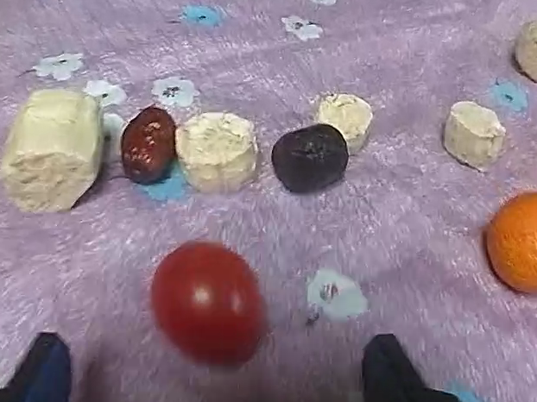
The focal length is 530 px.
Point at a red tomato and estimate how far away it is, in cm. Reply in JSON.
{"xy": [208, 303], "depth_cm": 12.4}
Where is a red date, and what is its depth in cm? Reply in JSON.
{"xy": [148, 143], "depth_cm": 17.2}
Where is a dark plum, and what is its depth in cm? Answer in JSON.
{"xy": [310, 159], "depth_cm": 16.8}
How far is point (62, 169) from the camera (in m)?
0.156
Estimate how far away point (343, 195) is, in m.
0.177
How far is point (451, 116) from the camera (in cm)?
18.6
